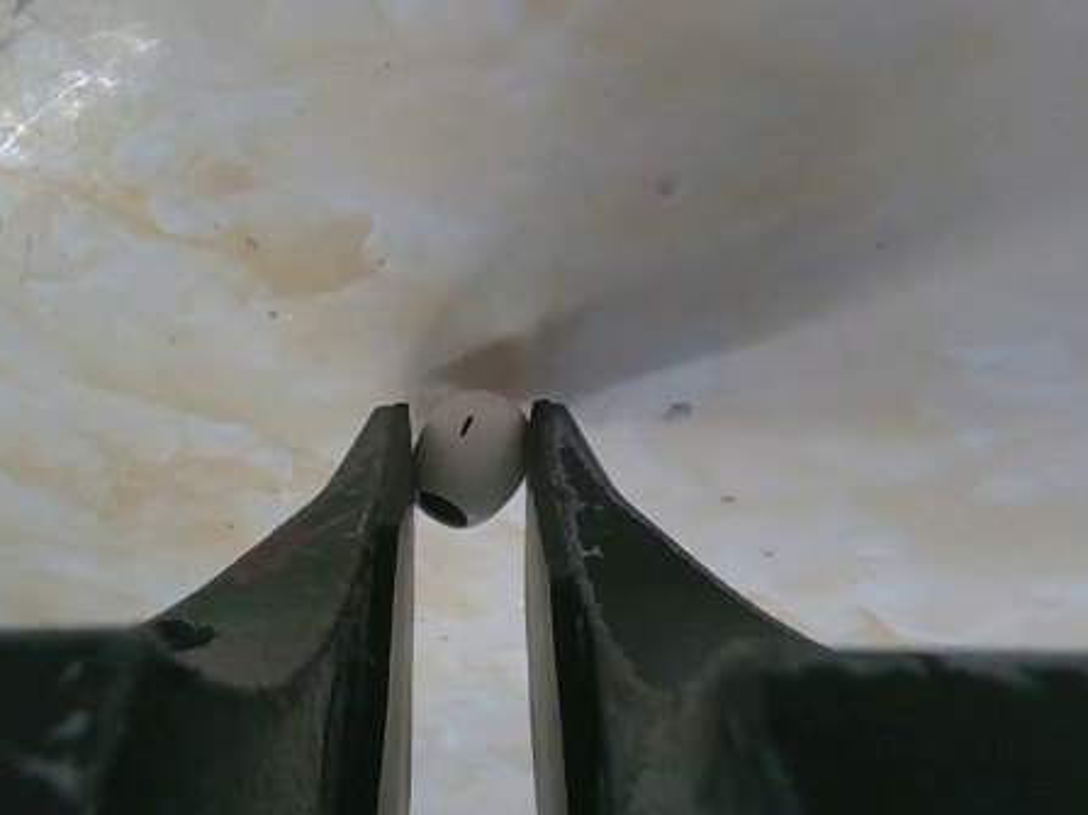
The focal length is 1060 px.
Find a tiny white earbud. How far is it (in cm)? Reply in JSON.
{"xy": [466, 453], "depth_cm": 13.8}
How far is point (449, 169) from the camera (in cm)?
12.0
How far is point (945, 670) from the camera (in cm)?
3.3
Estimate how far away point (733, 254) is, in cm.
12.7
